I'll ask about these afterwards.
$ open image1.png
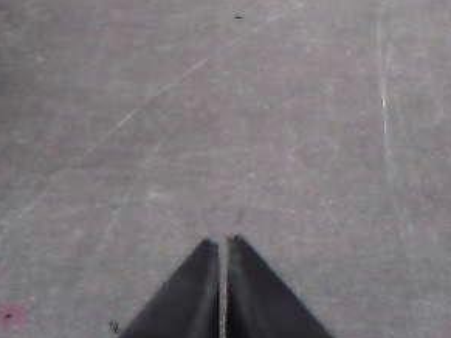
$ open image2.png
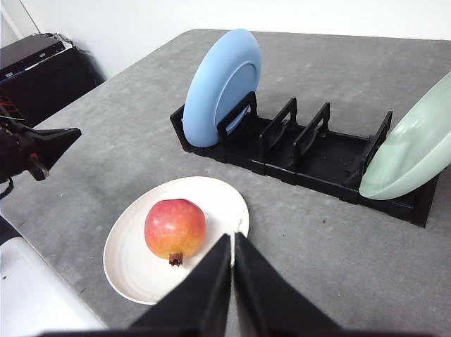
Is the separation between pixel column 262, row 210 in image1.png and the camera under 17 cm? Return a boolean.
False
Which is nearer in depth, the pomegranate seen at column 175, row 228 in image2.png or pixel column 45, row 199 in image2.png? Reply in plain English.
Comparing the pomegranate seen at column 175, row 228 in image2.png with pixel column 45, row 199 in image2.png, the nearer to the camera is the pomegranate seen at column 175, row 228 in image2.png.
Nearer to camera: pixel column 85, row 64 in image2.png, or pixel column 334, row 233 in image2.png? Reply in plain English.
Of pixel column 85, row 64 in image2.png and pixel column 334, row 233 in image2.png, nearest the camera position is pixel column 334, row 233 in image2.png.
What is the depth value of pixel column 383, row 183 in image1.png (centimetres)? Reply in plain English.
The range from the camera to pixel column 383, row 183 in image1.png is 33.4 cm.
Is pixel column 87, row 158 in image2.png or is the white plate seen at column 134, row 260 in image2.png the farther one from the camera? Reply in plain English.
In terms of distance to the camera, between pixel column 87, row 158 in image2.png and the white plate seen at column 134, row 260 in image2.png the larger belongs to pixel column 87, row 158 in image2.png.
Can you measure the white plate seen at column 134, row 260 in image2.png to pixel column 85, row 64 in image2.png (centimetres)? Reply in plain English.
The distance separating the white plate seen at column 134, row 260 in image2.png and pixel column 85, row 64 in image2.png is roughly 156.1 cm.
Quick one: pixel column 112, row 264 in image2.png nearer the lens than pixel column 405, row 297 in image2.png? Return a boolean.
False
